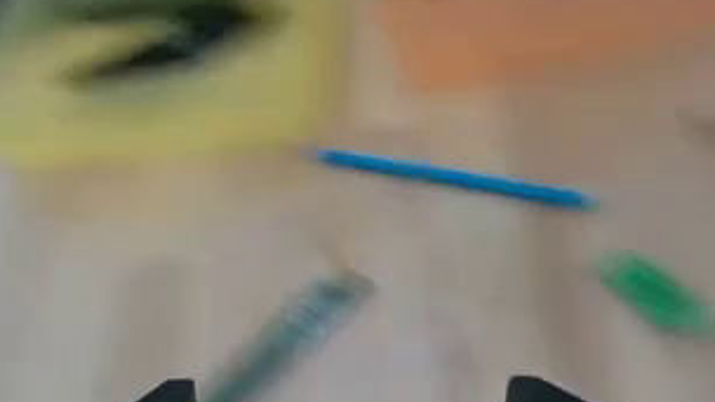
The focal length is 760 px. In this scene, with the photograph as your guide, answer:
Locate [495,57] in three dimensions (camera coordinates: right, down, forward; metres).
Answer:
(0.081, -0.085, 0.480)

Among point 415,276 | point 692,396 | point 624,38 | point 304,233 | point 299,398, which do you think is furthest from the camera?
point 624,38

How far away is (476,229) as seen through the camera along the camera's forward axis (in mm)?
407

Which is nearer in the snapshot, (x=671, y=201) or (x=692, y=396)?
(x=692, y=396)

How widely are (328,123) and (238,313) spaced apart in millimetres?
147

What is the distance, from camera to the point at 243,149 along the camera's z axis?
1.611 ft

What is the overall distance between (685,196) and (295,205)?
0.673ft

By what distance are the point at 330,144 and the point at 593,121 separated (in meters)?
0.15

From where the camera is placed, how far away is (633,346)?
1.127 ft

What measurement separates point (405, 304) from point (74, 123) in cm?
25.8

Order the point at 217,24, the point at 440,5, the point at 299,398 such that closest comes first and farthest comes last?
the point at 299,398
the point at 440,5
the point at 217,24

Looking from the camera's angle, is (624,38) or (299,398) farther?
(624,38)

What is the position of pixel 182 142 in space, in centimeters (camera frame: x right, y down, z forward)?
(-11.5, -3.8, 49.6)

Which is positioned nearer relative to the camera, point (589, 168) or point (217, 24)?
point (589, 168)

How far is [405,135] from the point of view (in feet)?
1.53

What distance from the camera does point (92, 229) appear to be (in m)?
0.47

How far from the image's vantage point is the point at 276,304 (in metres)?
0.40

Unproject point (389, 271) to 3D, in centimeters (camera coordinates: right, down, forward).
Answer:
(1.6, 3.7, 40.0)

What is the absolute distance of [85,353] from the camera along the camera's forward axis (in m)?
0.40

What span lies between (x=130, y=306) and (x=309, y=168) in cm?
13.5

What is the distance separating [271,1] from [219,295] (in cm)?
26.9

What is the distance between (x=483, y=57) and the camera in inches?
18.89

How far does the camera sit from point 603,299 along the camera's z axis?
363 mm
